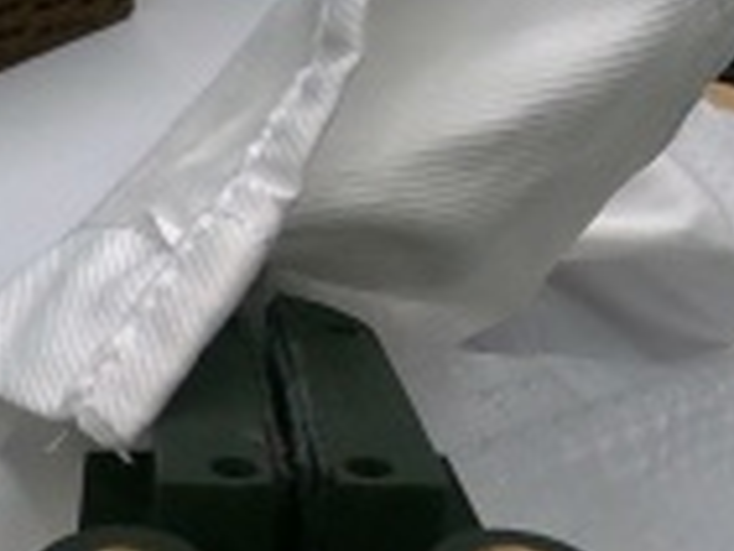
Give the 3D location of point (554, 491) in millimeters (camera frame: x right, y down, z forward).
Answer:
(42, 51, 273)

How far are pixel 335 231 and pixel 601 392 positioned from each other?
186 millimetres

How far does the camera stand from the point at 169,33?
19.51 inches

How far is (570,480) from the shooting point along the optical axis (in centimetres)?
27.7

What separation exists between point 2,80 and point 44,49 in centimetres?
3.0

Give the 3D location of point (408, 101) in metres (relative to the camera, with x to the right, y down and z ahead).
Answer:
(0.004, -0.018, 0.122)

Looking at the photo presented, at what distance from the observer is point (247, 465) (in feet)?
0.270

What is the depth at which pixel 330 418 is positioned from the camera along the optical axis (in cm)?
8.8

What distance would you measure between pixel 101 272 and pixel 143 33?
1.322 ft

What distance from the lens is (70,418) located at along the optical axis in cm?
9.6

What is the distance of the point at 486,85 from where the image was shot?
12.2 centimetres

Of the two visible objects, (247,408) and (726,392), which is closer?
(247,408)

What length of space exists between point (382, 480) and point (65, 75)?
1.321 feet

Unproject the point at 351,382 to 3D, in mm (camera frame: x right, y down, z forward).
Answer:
(-2, 9, 95)

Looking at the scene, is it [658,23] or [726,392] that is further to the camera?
[726,392]

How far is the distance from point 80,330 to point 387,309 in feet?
0.155

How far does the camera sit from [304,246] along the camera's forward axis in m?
0.124

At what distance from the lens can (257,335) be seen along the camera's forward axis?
0.115 meters

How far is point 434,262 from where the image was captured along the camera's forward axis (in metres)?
0.132

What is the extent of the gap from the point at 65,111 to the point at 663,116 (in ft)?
1.055

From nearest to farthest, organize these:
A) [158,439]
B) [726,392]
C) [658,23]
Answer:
[158,439], [658,23], [726,392]

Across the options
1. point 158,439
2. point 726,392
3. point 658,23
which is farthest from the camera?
point 726,392

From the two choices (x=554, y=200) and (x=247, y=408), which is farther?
(x=554, y=200)
